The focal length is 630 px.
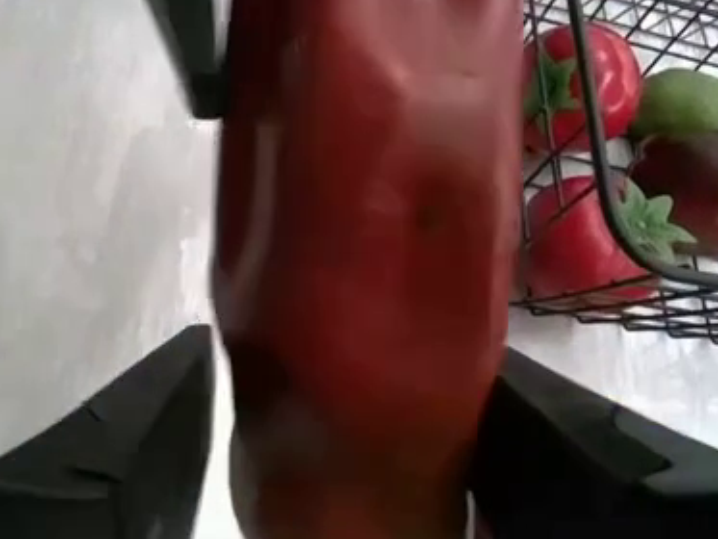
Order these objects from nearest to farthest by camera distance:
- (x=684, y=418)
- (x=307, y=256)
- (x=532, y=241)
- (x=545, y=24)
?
(x=307, y=256), (x=532, y=241), (x=684, y=418), (x=545, y=24)

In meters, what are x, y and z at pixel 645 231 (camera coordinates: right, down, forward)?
(0.132, -0.018, 0.312)

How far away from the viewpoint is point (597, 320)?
35.7 centimetres

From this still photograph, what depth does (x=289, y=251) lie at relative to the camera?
0.081 m

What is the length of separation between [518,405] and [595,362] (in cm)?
29.6

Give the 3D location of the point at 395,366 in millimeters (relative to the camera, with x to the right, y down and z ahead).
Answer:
(4, 13, 84)

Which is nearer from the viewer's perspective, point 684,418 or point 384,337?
point 384,337

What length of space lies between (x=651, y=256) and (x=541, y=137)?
145 millimetres

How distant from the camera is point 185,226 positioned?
0.298m

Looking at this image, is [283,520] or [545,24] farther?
[545,24]

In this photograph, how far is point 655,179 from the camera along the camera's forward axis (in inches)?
14.53

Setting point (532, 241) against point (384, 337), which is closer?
point (384, 337)

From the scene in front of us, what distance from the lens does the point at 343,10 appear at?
0.075 metres

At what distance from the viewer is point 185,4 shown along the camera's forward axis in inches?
3.76

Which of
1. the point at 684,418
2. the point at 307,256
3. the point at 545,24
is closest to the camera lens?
the point at 307,256

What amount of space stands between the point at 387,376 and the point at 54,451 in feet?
0.139

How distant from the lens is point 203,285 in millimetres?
291

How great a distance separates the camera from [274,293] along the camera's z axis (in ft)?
0.275

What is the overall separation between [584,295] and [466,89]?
10.12 inches

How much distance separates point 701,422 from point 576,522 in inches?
13.43

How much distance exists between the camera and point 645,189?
372 millimetres

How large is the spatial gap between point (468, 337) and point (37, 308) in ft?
0.766

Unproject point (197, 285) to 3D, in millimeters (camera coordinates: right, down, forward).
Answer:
(-77, 8, 290)
